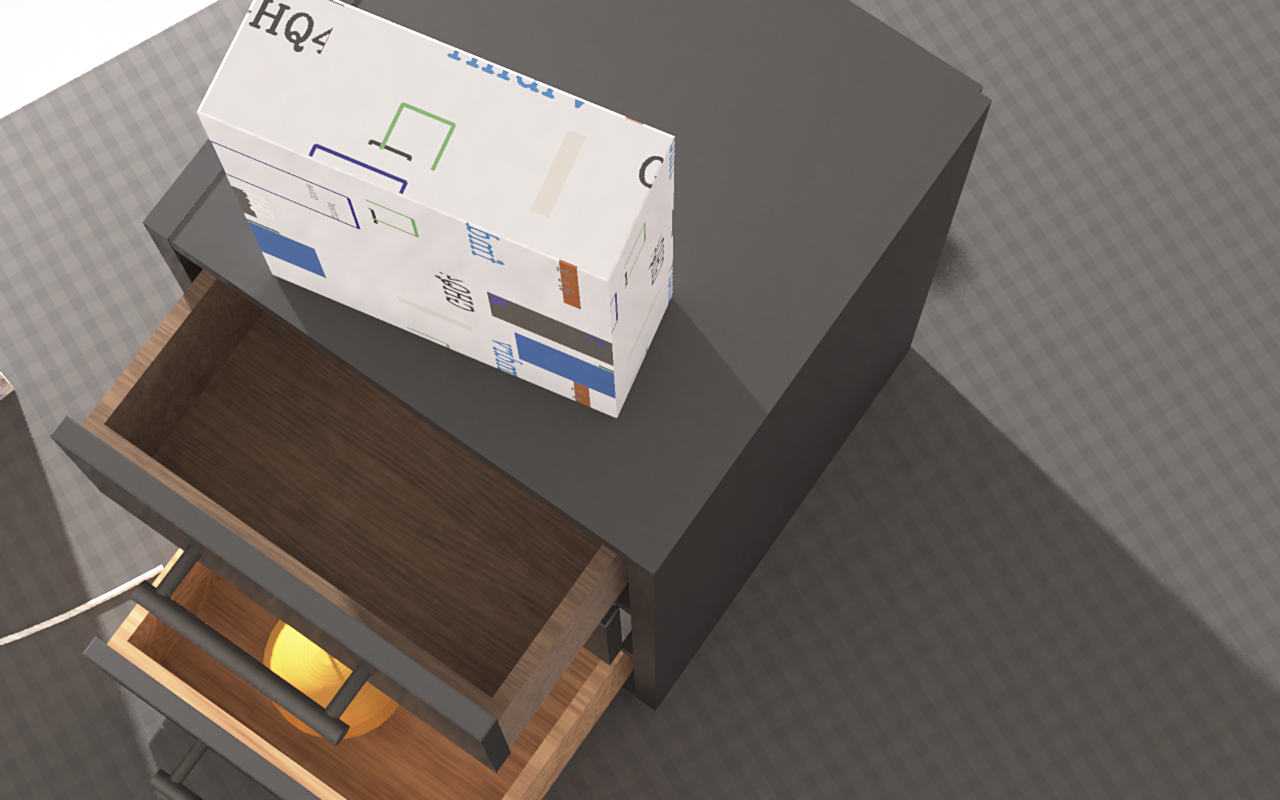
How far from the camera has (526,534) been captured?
128.7 cm

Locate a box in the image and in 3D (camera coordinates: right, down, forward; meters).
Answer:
[448, 194], at (-0.071, -0.076, 0.982)

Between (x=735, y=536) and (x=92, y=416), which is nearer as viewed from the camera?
(x=92, y=416)

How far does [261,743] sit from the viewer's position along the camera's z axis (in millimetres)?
1435

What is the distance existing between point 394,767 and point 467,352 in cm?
42.9

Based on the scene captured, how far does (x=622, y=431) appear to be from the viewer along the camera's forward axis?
1.166m

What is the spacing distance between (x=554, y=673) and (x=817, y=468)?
33.5cm

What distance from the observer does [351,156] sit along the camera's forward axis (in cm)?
98.6

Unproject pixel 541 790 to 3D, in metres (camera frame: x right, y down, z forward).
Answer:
(-0.055, 0.220, 1.493)

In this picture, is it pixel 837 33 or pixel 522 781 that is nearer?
pixel 837 33

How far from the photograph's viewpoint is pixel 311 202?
1.043 meters

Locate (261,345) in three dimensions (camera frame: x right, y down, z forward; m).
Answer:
(-0.187, -0.027, 1.312)

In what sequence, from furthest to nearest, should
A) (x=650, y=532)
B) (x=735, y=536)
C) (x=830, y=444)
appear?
(x=830, y=444) → (x=735, y=536) → (x=650, y=532)

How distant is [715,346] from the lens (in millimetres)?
1176

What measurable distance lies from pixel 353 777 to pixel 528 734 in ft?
0.339

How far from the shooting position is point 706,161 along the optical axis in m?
1.198

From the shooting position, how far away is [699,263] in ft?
3.889

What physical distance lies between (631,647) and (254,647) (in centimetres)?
25.7
